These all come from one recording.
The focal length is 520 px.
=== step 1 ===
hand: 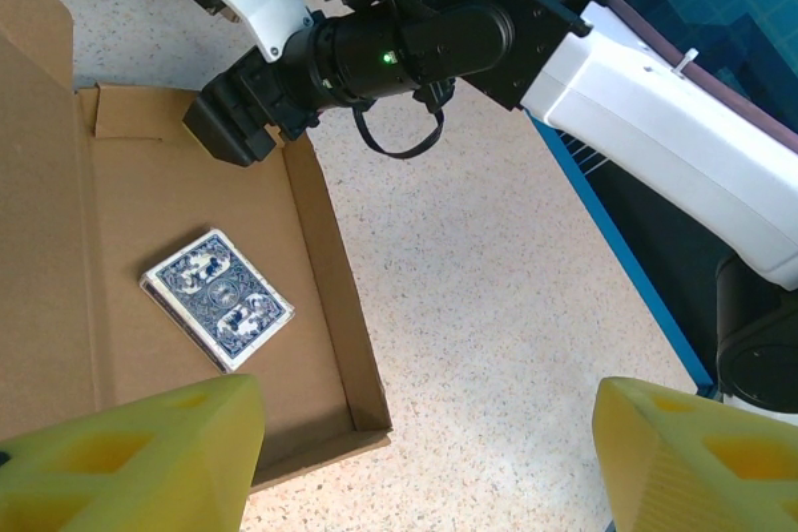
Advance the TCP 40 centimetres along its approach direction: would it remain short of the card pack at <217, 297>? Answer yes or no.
No
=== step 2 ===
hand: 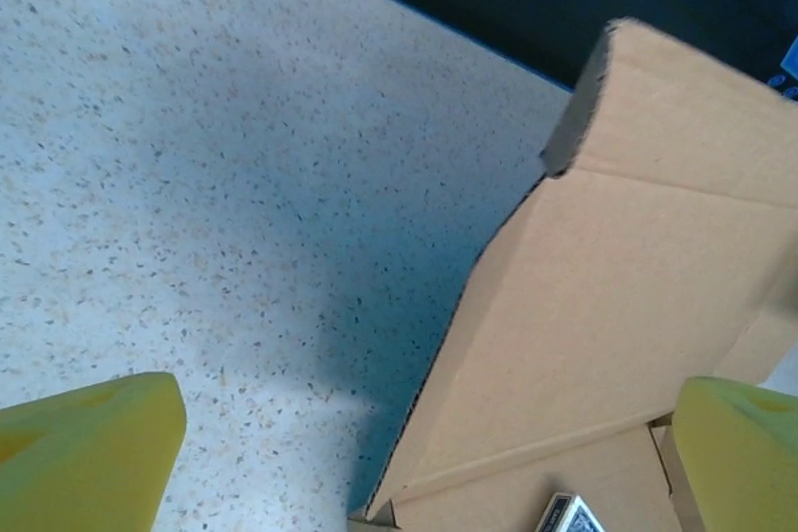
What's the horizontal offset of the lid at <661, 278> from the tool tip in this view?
Right by 11.7 centimetres
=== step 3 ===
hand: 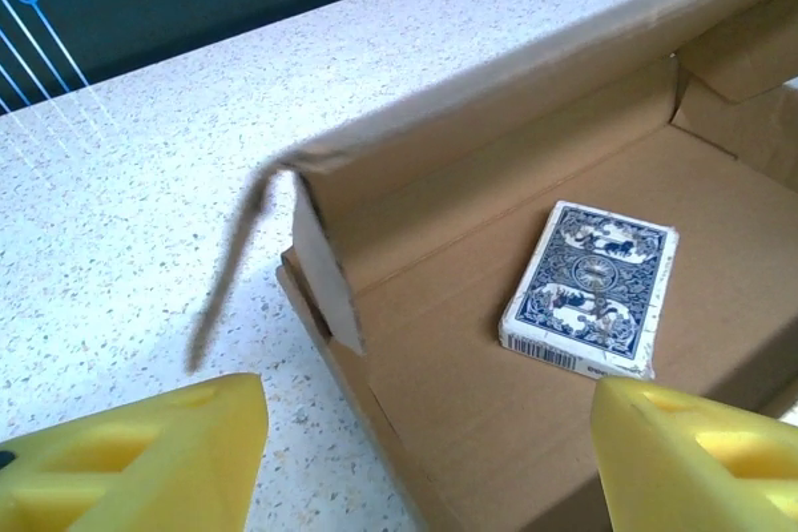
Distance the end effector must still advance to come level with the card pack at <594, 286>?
14.3 centimetres
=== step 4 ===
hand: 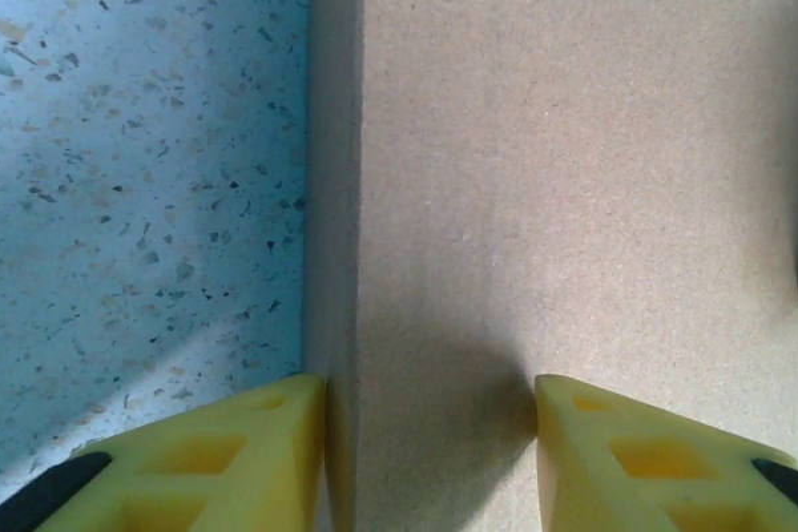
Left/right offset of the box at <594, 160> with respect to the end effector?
Right by 3.3 centimetres
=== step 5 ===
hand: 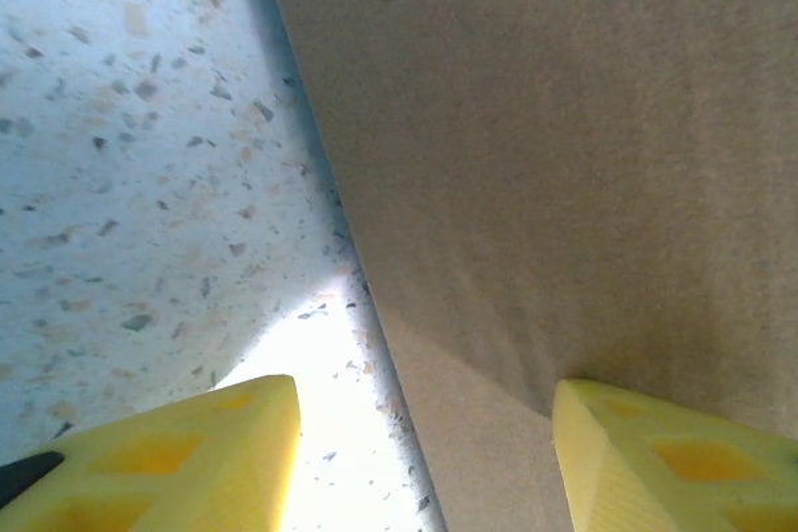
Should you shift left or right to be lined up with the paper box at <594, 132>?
Right
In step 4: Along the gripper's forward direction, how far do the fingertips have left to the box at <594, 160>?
3.0 centimetres
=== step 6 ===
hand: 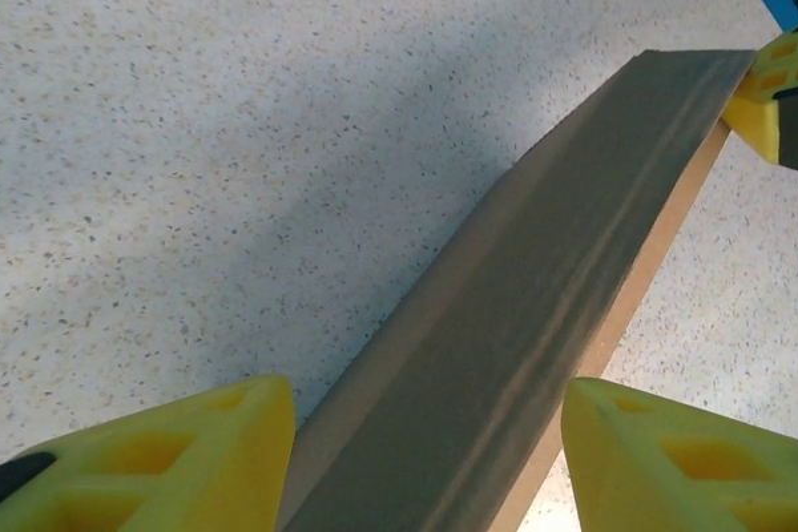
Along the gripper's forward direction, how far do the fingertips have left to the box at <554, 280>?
6.8 centimetres
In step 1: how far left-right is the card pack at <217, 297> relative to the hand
Left by 15.1 centimetres
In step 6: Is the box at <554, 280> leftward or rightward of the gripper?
Right
